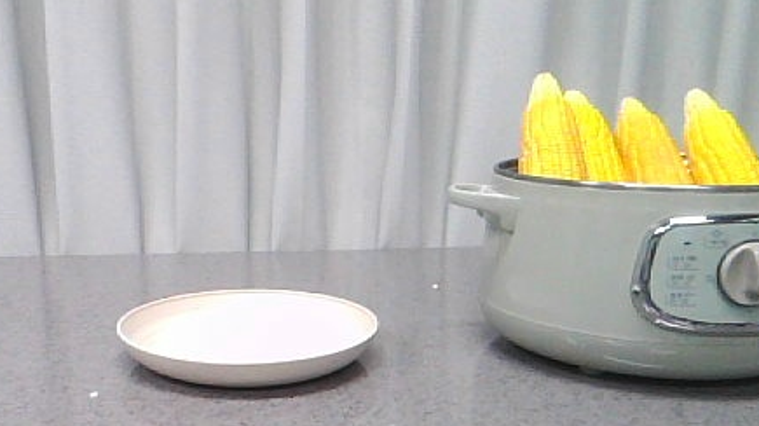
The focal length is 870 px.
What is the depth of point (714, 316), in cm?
53.1
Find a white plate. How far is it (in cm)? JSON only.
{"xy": [222, 337], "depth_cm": 67.7}
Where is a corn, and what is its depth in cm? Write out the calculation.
Pixel: (719, 149)
Edges: (690, 159), (741, 129)
Size in pixels = √((741 - 690)² + (159 - 129)²) = 59 px
Physical size ≈ 4.4 cm
Distance = focal length · physical size / size in pixels = 870 · 4.4 / 59 = 64.9 cm
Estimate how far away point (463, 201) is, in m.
0.625
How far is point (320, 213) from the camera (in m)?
1.051
